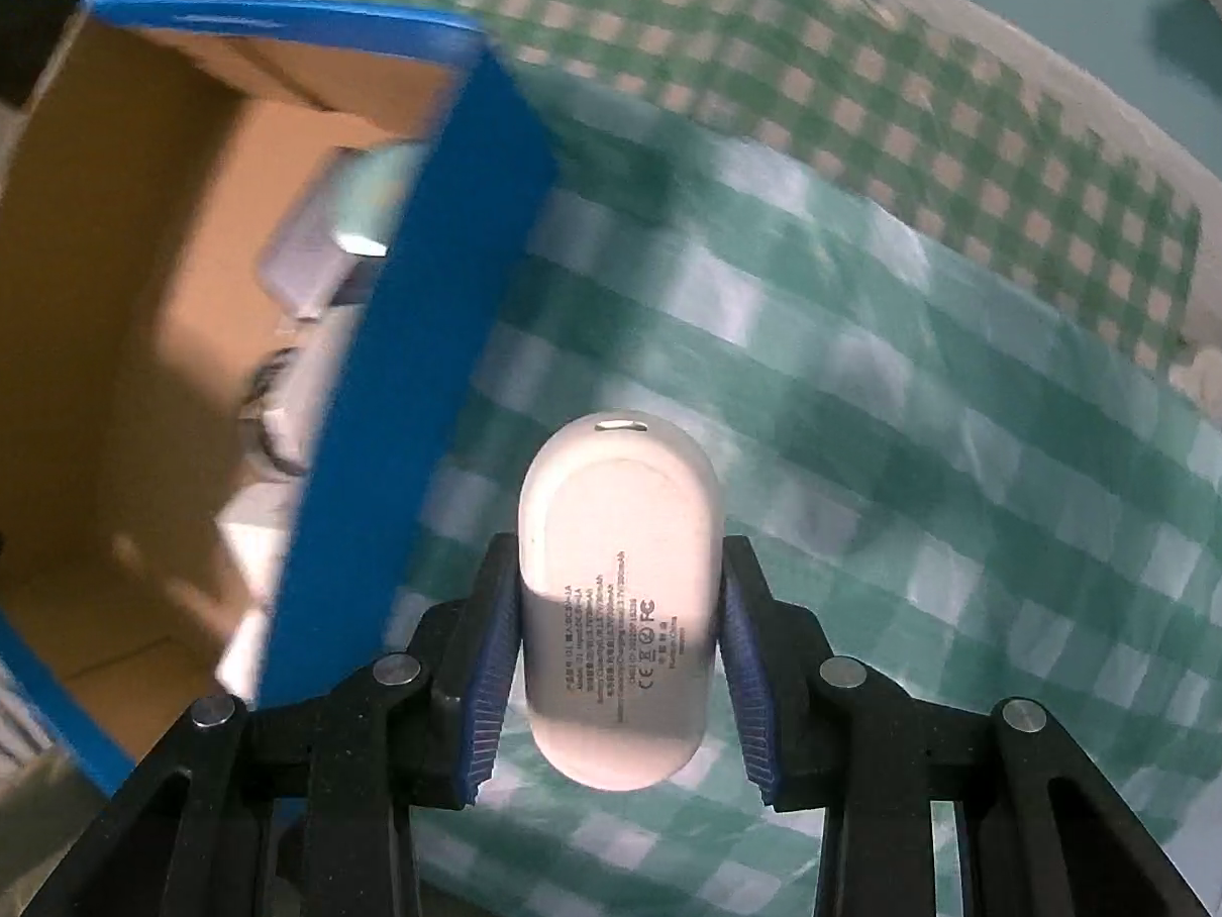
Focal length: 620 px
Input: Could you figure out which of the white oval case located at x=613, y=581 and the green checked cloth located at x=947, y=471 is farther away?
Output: the green checked cloth
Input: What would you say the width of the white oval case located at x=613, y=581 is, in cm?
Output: roughly 3.3 centimeters
